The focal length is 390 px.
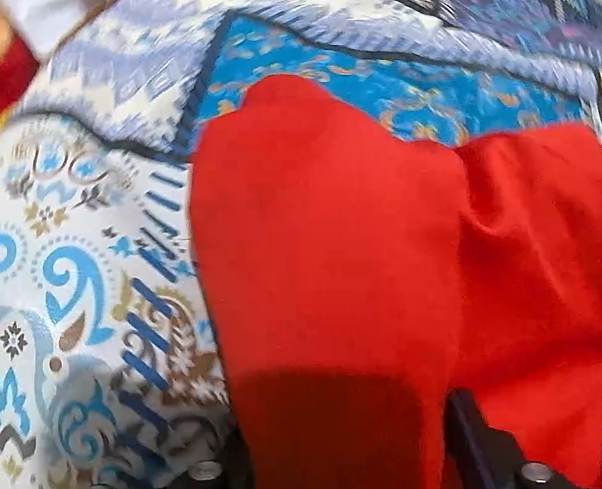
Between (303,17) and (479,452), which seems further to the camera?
(303,17)

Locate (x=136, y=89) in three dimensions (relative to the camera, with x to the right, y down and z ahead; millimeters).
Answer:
(-93, -87, 187)

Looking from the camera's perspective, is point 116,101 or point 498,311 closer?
point 498,311

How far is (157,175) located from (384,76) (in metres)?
0.17

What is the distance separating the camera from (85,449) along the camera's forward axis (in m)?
0.09

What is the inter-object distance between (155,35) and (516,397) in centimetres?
29.5

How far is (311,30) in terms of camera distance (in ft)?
0.85

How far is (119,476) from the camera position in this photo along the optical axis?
9.3cm

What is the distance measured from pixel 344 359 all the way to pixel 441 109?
0.644 feet

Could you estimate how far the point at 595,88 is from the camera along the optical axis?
242mm

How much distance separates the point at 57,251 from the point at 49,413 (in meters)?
0.05

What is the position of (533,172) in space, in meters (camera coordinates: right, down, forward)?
(0.099, -0.035, 0.143)

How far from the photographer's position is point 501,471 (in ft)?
0.21

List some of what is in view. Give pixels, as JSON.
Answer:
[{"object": "large red garment", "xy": [342, 250]}]

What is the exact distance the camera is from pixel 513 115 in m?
0.23

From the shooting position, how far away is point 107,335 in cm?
11.0

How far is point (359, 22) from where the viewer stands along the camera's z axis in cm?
28.3

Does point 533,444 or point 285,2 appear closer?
point 533,444
